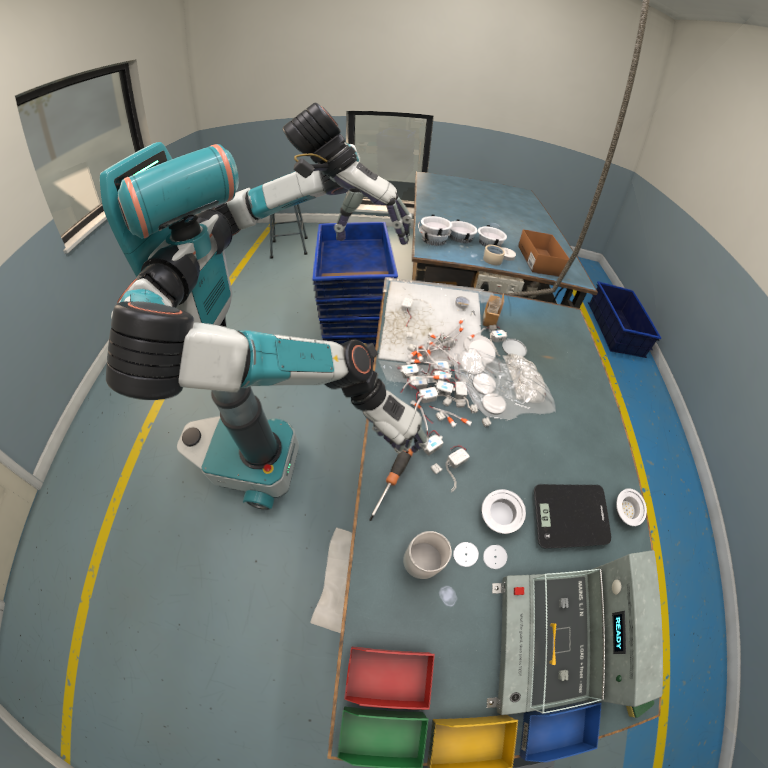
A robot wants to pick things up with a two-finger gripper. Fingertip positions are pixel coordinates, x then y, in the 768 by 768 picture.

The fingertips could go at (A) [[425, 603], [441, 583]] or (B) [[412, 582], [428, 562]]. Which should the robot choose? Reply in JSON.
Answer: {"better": "B", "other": "misses"}

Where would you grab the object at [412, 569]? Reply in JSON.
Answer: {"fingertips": [[412, 544], [417, 580]]}

